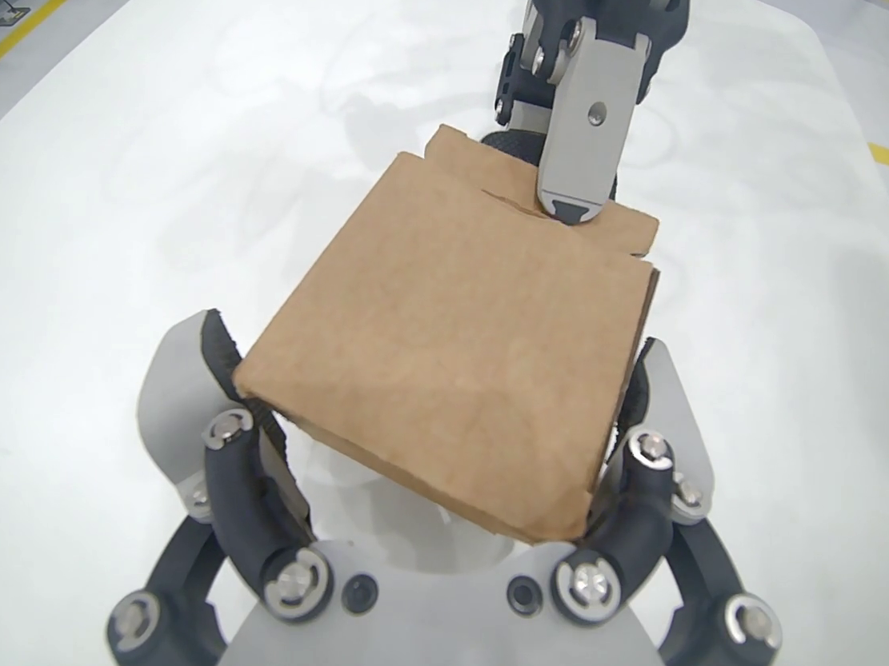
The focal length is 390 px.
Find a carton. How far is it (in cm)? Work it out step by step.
Position in the image: (445, 343)
Endpoints: (316, 260), (621, 396)
Size in the image = √((621 − 316)² + (396 − 260)²) = 334 px
Physical size ≈ 8.0 cm
Depth = focal length × physical size / size in the image = 390 × 8.0 / 334 = 9.3 cm
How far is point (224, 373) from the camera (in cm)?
8.4
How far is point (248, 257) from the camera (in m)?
0.184
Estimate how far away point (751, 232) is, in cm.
22.6
